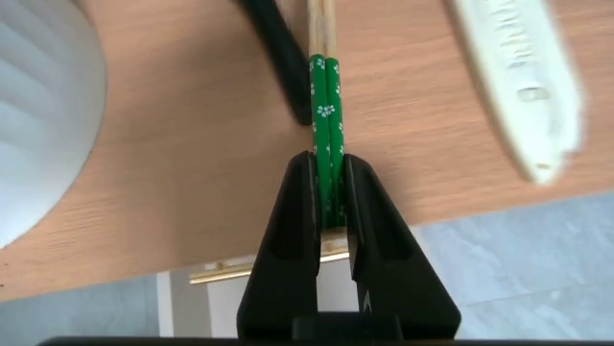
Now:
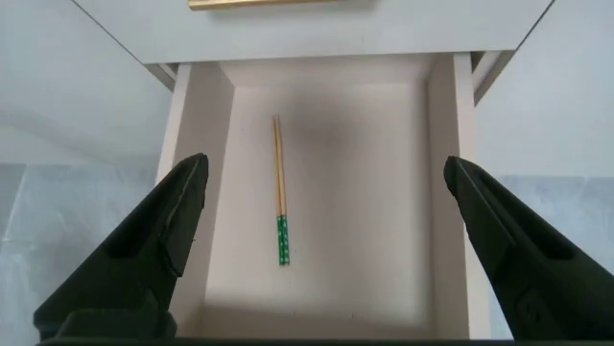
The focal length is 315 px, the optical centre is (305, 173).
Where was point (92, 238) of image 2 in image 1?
out of view
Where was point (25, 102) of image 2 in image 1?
out of view
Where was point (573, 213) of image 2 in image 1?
[508, 235]
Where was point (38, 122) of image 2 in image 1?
out of view
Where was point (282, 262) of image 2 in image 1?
out of view
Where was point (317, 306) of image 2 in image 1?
out of view
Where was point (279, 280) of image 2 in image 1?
out of view
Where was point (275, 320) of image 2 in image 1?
out of view
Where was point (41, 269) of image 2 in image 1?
out of view
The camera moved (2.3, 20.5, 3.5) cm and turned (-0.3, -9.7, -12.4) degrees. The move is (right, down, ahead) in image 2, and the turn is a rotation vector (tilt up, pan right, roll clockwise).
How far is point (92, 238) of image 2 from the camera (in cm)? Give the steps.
Match in image 1: out of view, so can't triangulate
Estimated depth ≈ 94.2 cm
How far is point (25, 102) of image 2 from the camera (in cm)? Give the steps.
Match in image 1: out of view, so can't triangulate
Estimated depth ≈ 44.3 cm
